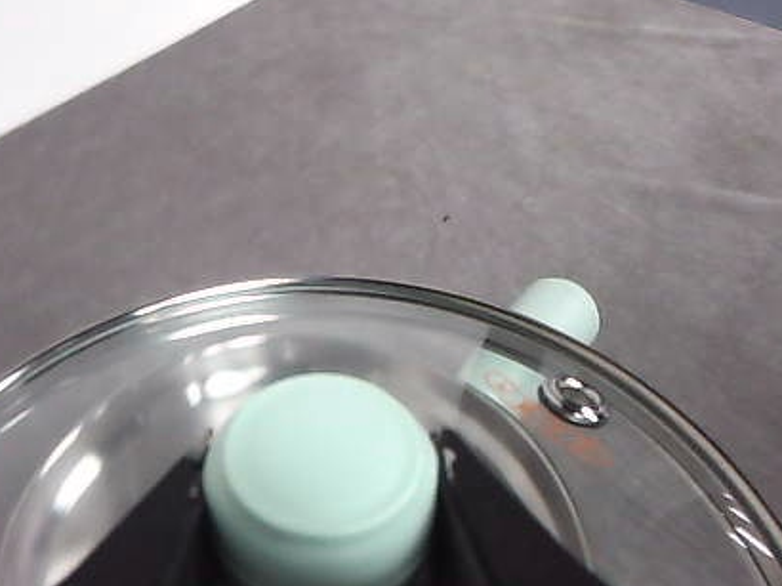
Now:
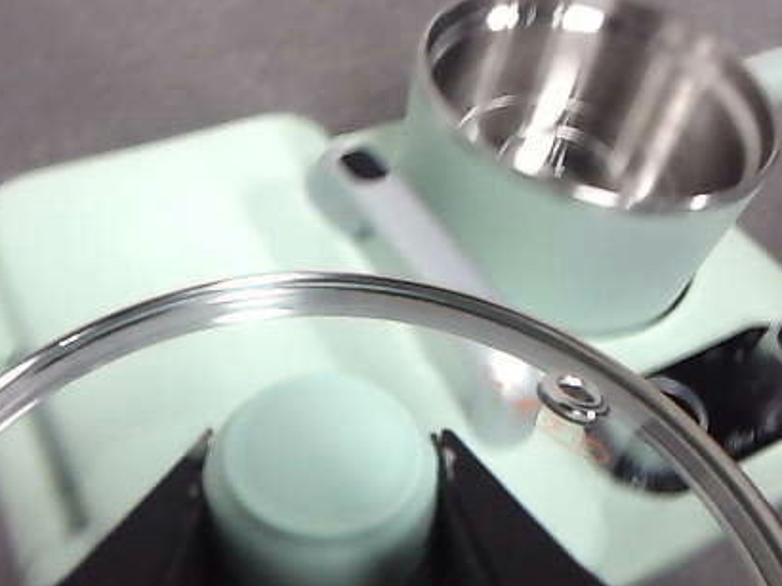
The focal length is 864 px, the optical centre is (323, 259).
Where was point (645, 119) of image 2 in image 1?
hidden
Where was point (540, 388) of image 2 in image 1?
moved
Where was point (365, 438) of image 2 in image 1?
moved
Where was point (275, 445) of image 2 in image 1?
moved
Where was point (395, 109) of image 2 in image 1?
hidden
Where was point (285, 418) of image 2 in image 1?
moved
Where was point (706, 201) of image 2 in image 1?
out of view
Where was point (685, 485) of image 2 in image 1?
moved
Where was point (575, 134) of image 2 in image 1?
hidden
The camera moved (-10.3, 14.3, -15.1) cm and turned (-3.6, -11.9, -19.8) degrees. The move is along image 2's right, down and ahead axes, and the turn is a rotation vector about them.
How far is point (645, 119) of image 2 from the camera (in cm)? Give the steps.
In image 1: hidden, so can't triangulate
Estimated depth: about 43.5 cm
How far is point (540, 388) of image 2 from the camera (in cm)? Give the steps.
In image 1: it moved, so can't triangulate
Estimated depth: about 18.1 cm
